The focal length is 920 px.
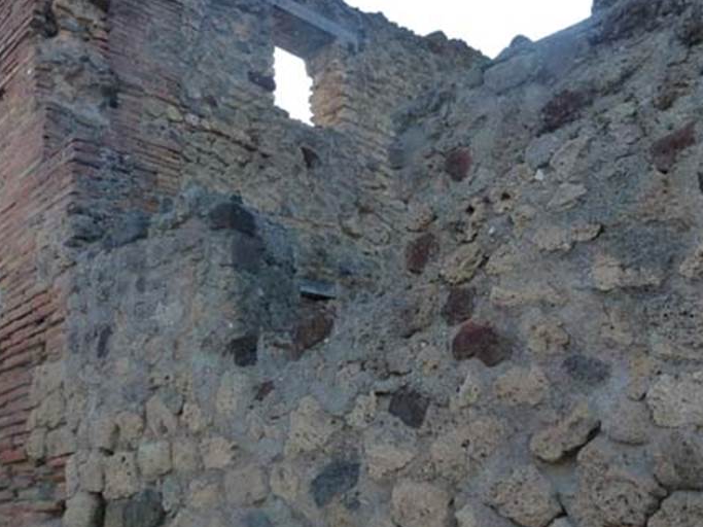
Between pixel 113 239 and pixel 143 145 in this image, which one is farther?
pixel 143 145

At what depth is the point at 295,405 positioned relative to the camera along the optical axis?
3.13 meters

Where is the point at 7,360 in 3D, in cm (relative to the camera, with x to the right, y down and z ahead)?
(-188, 53, 498)

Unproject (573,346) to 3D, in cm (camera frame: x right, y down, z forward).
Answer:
(56, 21, 232)

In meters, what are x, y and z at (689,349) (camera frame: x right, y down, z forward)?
(0.76, 0.19, 2.08)

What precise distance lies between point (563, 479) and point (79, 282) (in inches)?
119

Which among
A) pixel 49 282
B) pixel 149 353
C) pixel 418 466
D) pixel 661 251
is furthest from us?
pixel 49 282

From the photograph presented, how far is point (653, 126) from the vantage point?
2.32 meters

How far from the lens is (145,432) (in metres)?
3.82

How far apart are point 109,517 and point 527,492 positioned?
7.23ft

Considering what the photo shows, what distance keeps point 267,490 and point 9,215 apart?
3014 millimetres

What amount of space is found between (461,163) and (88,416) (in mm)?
2313

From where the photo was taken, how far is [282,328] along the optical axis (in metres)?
3.75

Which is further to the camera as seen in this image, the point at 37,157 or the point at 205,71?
the point at 205,71

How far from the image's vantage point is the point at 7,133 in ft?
18.7

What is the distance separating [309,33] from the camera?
25.8 feet

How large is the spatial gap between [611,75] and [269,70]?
499 cm

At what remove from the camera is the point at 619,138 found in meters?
2.39

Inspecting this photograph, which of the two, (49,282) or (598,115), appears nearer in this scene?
(598,115)

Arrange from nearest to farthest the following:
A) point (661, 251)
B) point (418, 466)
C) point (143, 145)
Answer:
point (661, 251)
point (418, 466)
point (143, 145)

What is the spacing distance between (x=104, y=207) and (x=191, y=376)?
5.58 feet

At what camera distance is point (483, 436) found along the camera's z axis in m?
2.45

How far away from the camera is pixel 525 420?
237cm
